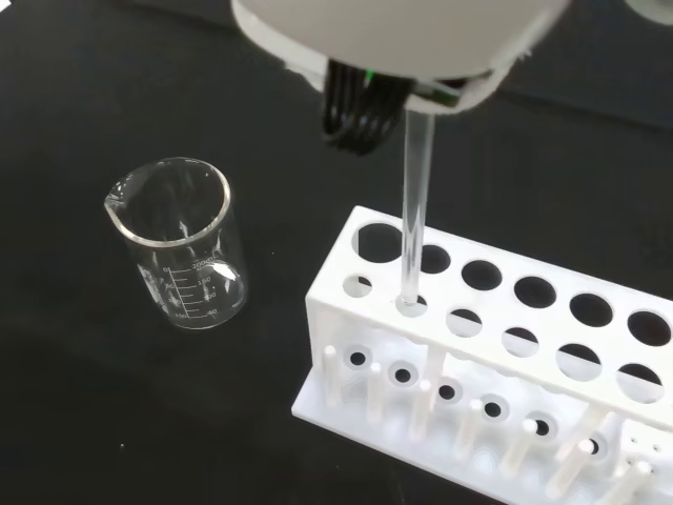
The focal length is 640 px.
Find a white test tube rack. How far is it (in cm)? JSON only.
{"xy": [583, 388], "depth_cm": 30.9}
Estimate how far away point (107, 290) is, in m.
0.458
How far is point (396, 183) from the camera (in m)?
0.516
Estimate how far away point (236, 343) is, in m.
0.430
